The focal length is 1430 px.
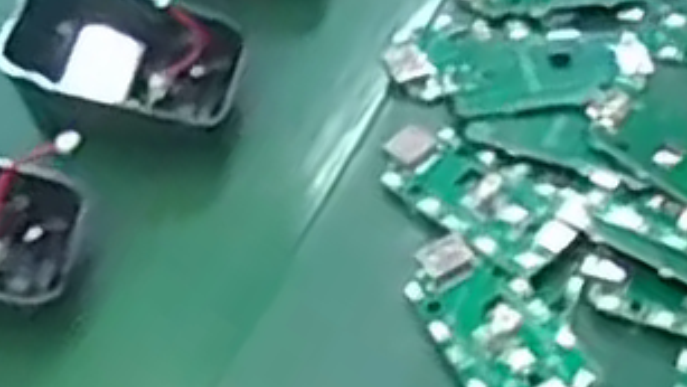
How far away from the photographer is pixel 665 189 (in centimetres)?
41.2

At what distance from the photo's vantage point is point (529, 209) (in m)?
0.413

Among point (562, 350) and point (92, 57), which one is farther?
point (92, 57)

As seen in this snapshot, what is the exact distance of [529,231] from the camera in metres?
0.407

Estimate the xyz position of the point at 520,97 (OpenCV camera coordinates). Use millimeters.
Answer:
(55, -30, 438)

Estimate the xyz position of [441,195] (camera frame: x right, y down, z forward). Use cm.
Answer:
(2.9, 0.1, 41.9)

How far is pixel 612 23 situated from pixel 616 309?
10.8cm

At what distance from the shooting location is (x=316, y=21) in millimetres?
478

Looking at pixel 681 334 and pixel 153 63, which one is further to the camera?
pixel 153 63

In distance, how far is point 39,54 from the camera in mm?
433

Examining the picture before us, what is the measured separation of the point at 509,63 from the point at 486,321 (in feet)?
0.311

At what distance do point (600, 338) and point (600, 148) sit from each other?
0.060m

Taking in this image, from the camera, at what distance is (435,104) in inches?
17.41

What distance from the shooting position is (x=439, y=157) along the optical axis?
1.404ft

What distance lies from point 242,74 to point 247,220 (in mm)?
47

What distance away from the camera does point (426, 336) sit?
0.394 m

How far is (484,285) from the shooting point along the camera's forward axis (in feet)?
1.312

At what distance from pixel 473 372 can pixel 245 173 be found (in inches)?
4.16

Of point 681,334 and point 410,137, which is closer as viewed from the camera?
point 681,334

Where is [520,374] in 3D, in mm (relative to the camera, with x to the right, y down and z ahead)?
(47, 49, 380)
